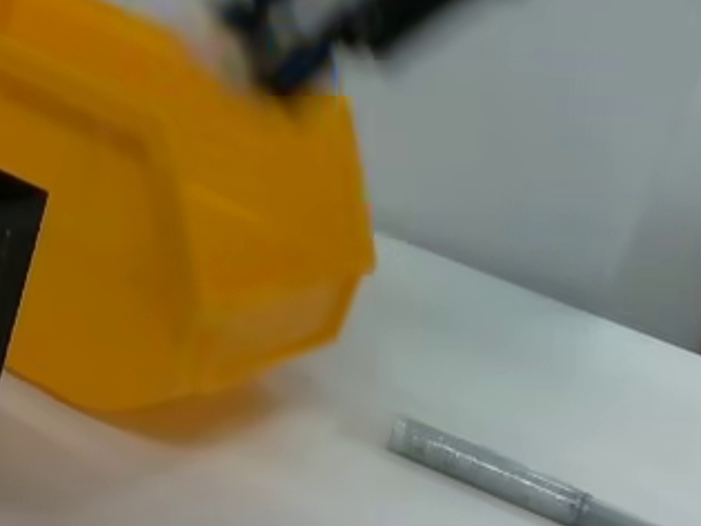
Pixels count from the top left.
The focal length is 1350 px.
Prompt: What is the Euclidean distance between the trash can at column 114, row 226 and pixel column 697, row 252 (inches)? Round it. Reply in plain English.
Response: Straight-line distance, the trash can at column 114, row 226 to pixel column 697, row 252: 94in.

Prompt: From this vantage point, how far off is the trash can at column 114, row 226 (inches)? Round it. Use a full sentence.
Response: The distance between the lens and the trash can at column 114, row 226 is 18in.

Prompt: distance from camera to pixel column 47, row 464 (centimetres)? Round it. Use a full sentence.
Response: The camera is separated from pixel column 47, row 464 by 46cm.

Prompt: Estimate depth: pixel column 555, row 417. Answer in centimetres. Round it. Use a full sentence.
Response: The camera sees pixel column 555, row 417 at a depth of 64cm.

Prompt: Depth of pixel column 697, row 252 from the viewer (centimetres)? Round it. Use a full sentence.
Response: Pixel column 697, row 252 is at a depth of 273cm.

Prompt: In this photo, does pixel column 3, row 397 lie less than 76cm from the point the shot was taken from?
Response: yes

